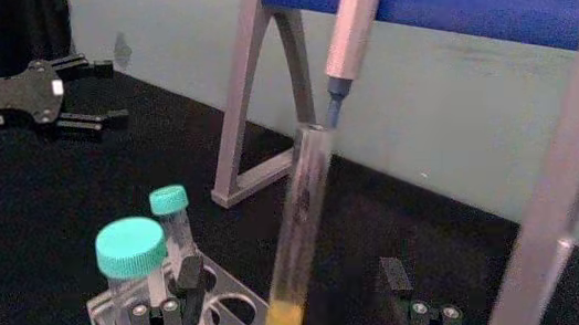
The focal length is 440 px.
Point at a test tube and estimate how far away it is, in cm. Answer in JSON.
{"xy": [314, 140], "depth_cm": 19.4}
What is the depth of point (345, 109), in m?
0.535
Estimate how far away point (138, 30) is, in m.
0.795
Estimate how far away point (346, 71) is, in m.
0.321
